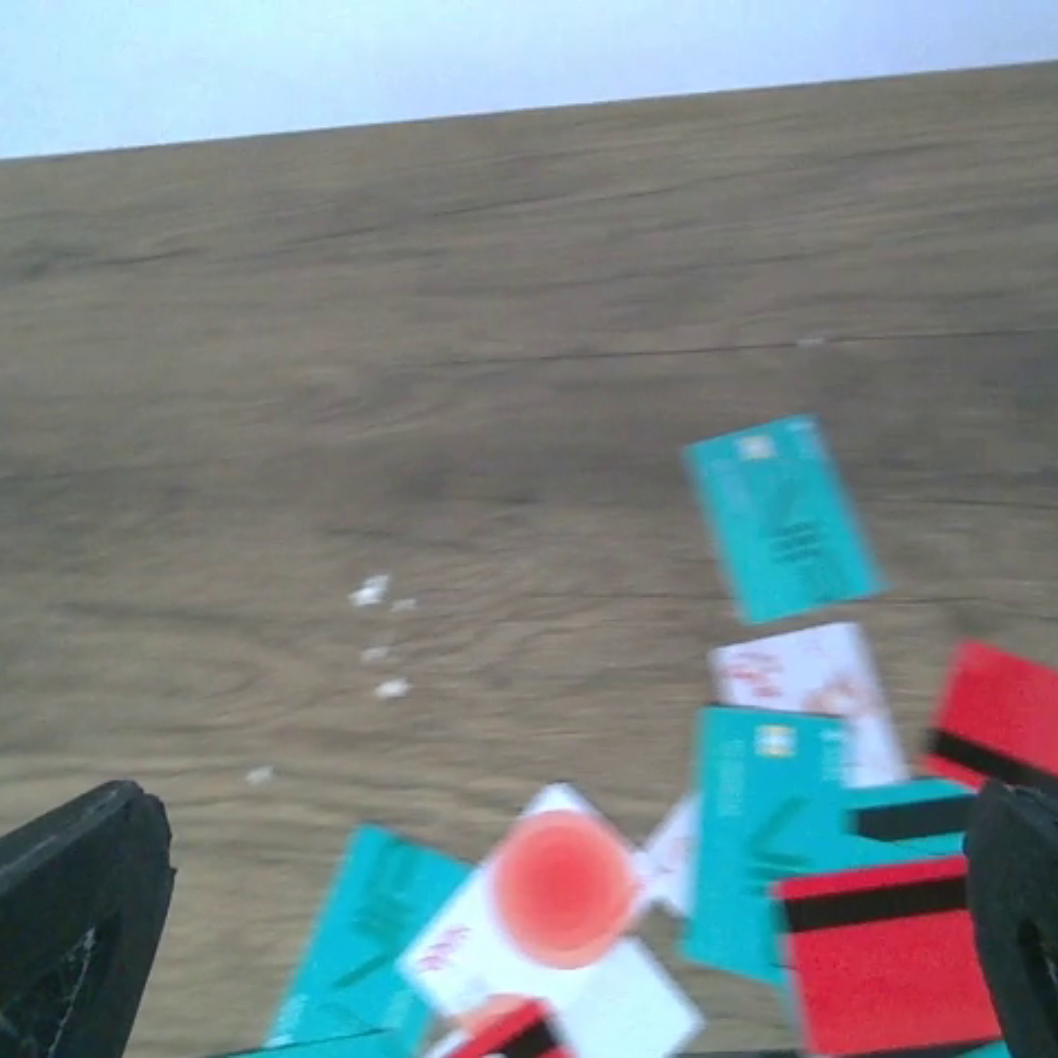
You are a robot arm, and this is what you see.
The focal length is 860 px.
Query: Viewed from the camera, which direction does the teal card at (794, 556) move if it trades places with the red circle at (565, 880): right or left?
Result: left
Query: If the red circle is towed to the right on screen, is it being pulled toward the red card at (878, 937)?
Result: yes
Query: In Hebrew reading order, which of the red card at (878, 937) or the white card at (516, 935) would be read last?
Result: the white card
